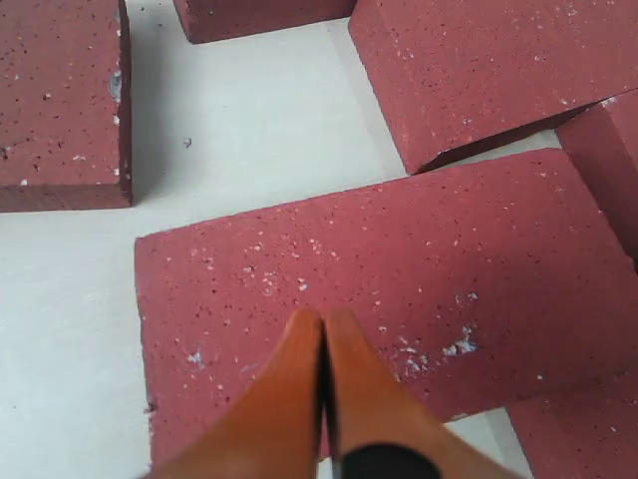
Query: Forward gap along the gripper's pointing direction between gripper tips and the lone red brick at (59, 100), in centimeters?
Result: Approximately 14.9 cm
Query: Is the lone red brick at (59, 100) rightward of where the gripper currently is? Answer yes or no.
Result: No
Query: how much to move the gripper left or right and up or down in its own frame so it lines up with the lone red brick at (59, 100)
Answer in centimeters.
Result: Left 12.9 cm / up 4.0 cm
